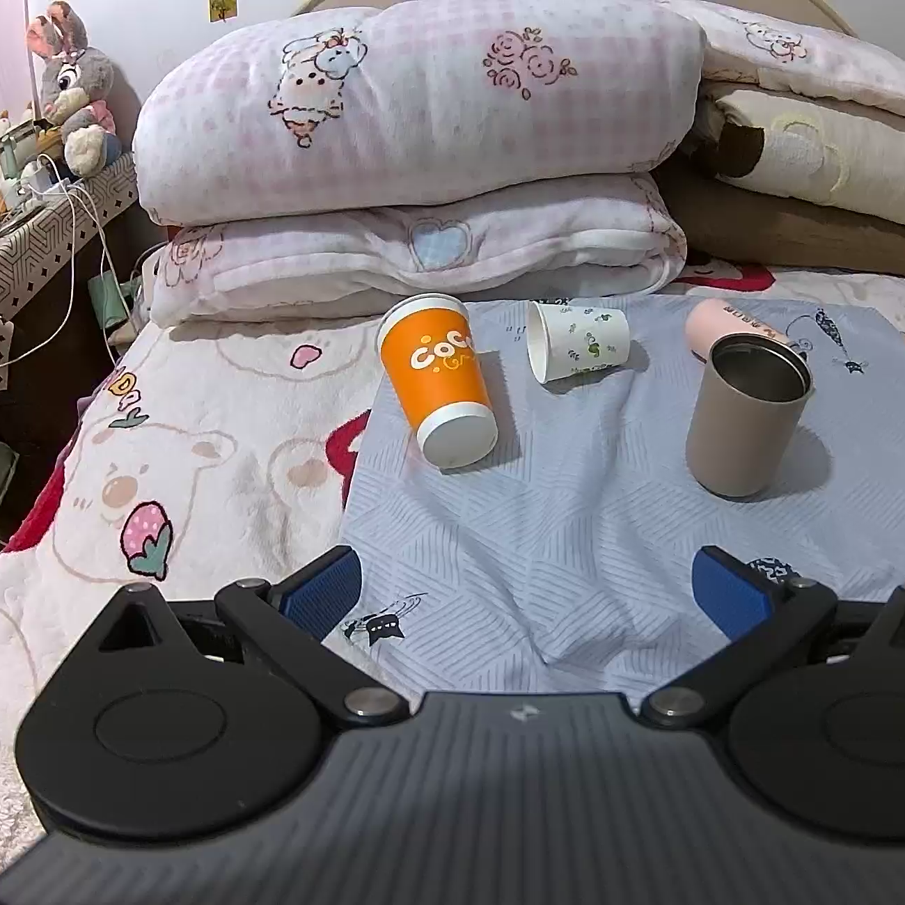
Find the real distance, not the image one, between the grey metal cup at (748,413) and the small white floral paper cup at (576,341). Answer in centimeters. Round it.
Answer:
17
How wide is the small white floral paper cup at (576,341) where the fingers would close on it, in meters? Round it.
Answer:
0.06
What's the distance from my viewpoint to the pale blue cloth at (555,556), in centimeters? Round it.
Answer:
34
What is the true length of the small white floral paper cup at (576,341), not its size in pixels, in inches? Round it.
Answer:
4
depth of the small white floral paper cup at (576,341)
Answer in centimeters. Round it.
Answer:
44
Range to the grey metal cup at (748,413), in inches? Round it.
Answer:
12
